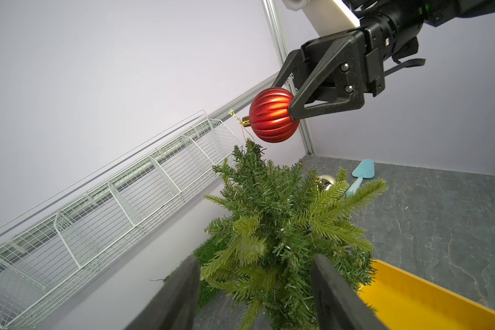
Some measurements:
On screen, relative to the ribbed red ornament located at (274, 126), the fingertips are lower.
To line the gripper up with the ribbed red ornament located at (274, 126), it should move 2.2cm right and 3.3cm up.
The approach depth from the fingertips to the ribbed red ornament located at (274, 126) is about 11.4cm.
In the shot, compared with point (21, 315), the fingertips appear higher.
